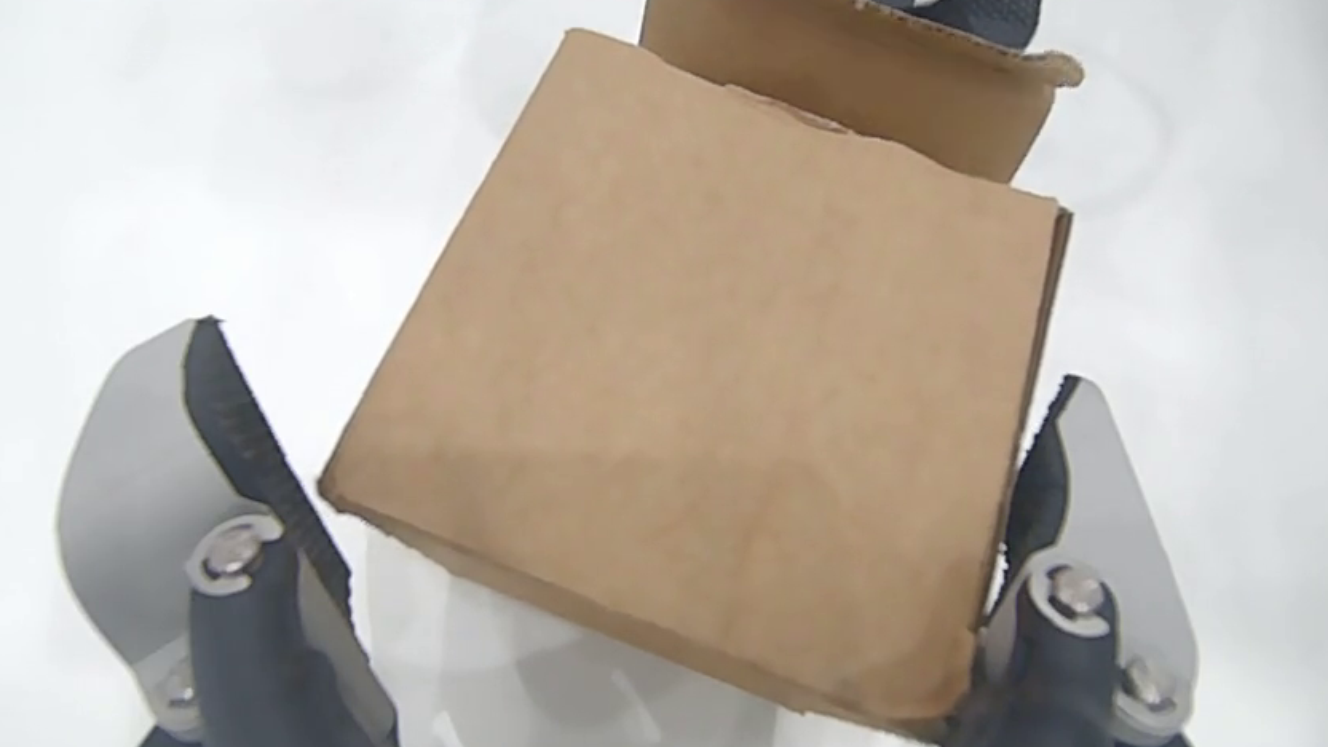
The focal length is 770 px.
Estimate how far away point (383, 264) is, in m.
0.188
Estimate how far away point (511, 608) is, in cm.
15.8
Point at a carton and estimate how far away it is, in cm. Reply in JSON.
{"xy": [715, 355], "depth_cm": 10.2}
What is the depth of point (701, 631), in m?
0.088
